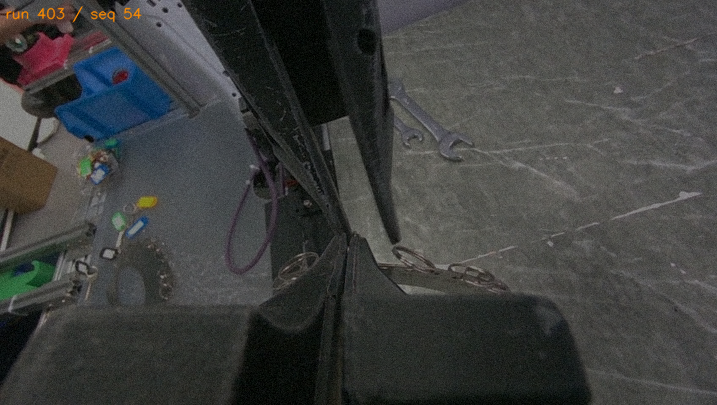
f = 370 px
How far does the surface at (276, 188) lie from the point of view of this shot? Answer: 24.2 inches
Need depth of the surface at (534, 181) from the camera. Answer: 19.4 inches
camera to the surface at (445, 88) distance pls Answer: 24.4 inches
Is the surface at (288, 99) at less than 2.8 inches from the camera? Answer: no
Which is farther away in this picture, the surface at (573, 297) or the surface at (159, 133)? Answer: the surface at (159, 133)
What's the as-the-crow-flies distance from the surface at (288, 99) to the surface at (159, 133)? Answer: 31.6 inches
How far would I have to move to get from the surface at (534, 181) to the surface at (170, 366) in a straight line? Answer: 20.7 inches
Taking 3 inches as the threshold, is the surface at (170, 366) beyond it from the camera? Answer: no
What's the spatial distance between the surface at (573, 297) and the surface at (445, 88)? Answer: 14.9 inches
